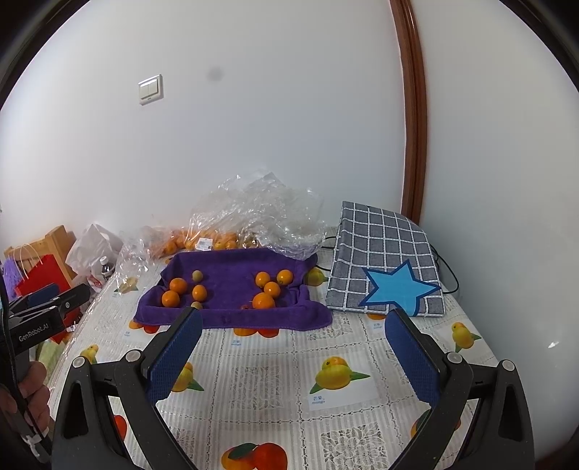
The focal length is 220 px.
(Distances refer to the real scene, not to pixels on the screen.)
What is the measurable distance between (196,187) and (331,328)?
0.569m

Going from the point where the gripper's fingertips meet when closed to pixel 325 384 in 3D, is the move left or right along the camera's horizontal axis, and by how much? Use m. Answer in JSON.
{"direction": "right", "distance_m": 0.045}

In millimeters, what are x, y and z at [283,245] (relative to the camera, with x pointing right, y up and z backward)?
(-25, 2, -536)

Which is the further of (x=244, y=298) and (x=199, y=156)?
(x=199, y=156)

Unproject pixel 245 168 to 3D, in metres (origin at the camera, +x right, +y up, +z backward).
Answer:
(-0.145, 0.233, -0.627)

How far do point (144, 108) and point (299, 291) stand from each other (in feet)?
2.365

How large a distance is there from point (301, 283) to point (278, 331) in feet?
0.369

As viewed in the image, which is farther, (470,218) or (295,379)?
(470,218)

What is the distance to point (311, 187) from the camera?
669 mm

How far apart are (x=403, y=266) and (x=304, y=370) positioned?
310 millimetres

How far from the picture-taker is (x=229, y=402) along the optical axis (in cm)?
25.1

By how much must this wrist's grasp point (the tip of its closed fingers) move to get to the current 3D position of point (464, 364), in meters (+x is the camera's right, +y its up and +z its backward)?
(0.063, -0.008, 0.073)

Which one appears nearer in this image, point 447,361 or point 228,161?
point 447,361

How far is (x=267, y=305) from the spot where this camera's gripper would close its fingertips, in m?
0.265

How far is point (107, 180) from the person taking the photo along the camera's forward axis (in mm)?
583

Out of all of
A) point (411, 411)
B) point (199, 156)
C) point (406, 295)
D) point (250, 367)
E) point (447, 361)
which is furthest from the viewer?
point (199, 156)

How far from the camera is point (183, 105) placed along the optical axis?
1.673 feet

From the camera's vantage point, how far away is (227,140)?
580mm

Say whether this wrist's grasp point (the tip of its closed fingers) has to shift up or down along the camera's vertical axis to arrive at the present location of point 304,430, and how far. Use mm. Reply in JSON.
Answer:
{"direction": "down", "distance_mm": 201}

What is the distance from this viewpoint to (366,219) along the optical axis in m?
0.558

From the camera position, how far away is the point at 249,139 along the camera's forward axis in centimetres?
58.6

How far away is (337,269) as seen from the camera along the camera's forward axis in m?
0.469

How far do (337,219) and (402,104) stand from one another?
0.453 m

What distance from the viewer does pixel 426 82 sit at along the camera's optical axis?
439mm

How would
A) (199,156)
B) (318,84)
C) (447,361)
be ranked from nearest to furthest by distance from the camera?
1. (447,361)
2. (318,84)
3. (199,156)

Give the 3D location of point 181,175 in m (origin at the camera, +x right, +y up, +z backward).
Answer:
(-0.357, 0.224, -0.617)

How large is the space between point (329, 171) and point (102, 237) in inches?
32.06
